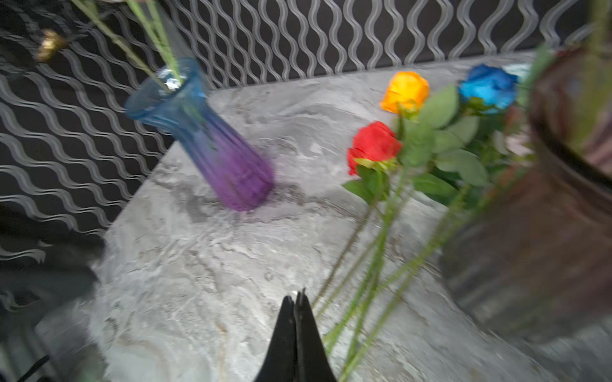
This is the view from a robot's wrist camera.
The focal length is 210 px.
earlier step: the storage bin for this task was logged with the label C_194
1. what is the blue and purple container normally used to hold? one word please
flowers
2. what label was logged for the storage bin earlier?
C_194
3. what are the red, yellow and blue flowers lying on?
the grey marbled surface
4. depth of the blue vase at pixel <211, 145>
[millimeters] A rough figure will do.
292
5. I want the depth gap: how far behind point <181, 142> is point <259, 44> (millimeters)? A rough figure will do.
314
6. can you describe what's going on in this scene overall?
a dark gripper is reaching over a grey marbled surface where some flowers with long green stems are lying. a blue and purple vase with stems in it stands on the left, and a brownish container is on the right. behind them is a dark backdrop with wavy light lines.
